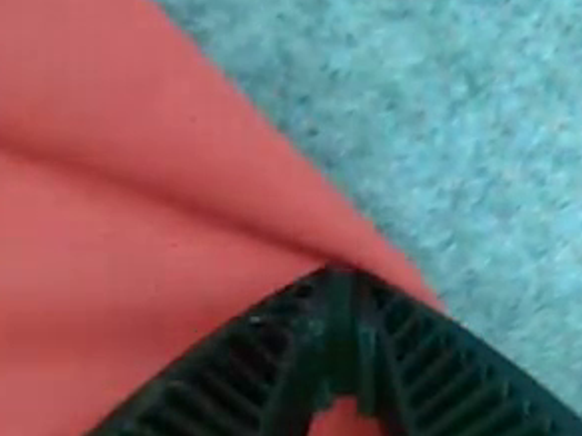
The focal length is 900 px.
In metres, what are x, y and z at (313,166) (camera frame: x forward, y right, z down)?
(0.121, 0.003, -0.007)

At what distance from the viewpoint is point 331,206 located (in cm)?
12.1

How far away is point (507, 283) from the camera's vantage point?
12.6 cm

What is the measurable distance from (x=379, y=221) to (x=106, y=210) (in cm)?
3.6

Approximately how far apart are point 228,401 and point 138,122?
36mm

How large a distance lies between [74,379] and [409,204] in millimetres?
51

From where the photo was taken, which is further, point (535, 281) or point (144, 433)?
point (535, 281)

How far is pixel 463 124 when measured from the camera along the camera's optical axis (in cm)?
11.9

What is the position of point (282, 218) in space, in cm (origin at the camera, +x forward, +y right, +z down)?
(12.0, -0.1, 0.0)

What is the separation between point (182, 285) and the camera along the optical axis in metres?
0.124

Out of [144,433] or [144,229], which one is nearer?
[144,433]

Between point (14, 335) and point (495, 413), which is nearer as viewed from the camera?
point (495, 413)

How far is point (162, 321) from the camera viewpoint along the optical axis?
12.6 cm

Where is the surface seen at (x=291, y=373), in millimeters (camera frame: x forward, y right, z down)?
(111, 0, 19)

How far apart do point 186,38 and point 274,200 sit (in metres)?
0.023

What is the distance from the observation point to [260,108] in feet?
0.388

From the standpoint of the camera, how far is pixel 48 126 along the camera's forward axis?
4.59 inches

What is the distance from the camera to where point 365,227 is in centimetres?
12.3

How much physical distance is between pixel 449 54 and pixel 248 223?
0.114 feet

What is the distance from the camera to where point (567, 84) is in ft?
0.384

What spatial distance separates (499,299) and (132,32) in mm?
61
